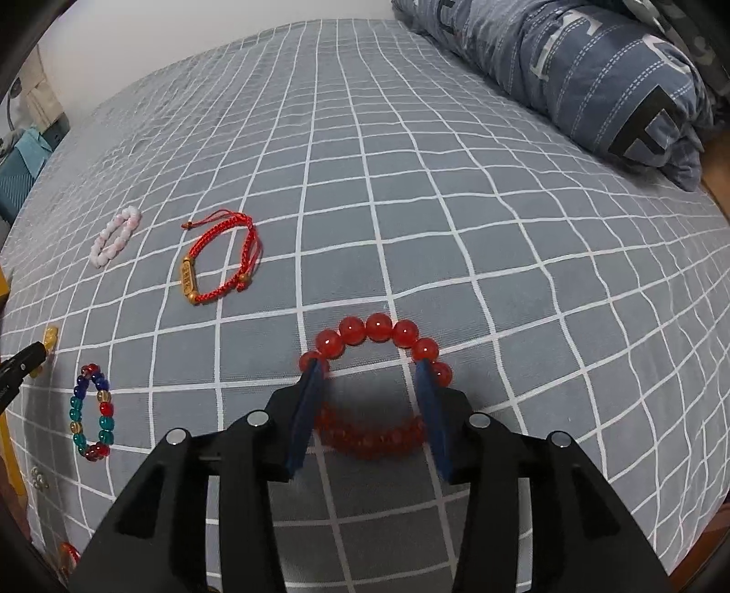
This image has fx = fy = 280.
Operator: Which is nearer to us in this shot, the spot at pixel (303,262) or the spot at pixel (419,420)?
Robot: The spot at pixel (419,420)
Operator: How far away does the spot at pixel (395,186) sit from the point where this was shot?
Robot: 199 millimetres
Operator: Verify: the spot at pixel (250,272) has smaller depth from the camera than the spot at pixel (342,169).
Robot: Yes
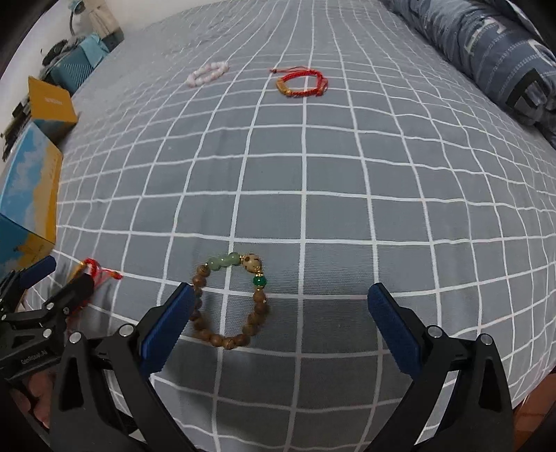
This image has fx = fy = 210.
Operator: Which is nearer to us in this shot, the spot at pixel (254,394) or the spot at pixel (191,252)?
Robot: The spot at pixel (254,394)
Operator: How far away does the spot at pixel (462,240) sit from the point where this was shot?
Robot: 130 millimetres
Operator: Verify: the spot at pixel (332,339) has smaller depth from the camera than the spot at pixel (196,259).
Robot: Yes
